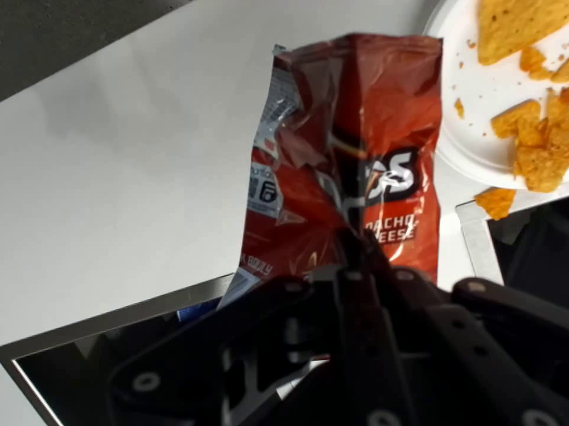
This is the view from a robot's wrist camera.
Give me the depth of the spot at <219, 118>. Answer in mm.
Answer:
Looks like 324 millimetres.
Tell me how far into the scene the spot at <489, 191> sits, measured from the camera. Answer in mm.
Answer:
It's roughly 318 millimetres from the lens.
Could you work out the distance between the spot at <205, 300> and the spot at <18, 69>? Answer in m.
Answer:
approx 1.235 metres
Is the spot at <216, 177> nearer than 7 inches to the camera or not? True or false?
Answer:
false
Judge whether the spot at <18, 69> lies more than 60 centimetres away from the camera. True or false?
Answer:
true
